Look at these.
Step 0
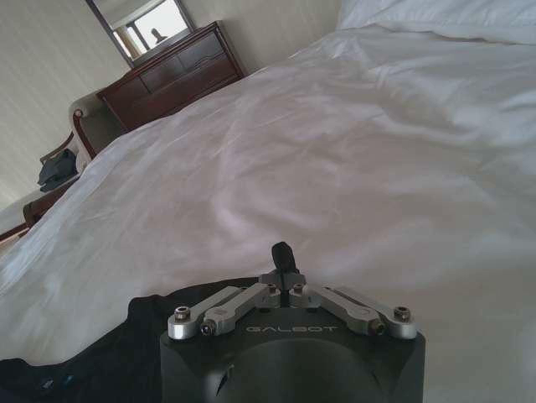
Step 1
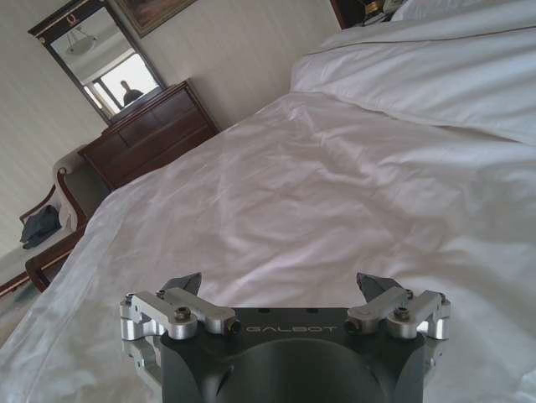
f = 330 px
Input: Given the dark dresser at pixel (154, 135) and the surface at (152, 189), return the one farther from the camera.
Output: The dark dresser at pixel (154, 135)
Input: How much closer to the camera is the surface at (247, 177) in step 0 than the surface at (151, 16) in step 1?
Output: 248.2 centimeters
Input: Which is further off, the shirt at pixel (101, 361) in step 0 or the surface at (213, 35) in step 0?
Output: The surface at (213, 35) in step 0
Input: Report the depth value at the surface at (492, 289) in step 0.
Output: 18.9 centimeters
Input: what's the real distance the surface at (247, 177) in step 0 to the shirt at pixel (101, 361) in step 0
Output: 27.1 centimeters
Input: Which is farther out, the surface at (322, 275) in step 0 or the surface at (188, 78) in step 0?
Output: The surface at (188, 78) in step 0
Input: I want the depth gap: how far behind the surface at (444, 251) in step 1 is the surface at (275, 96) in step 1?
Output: 300.9 centimeters
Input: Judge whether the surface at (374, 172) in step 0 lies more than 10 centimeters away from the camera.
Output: Yep
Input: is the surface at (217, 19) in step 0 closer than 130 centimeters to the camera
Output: Nope
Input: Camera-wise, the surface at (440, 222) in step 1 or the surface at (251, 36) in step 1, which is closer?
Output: The surface at (440, 222) in step 1
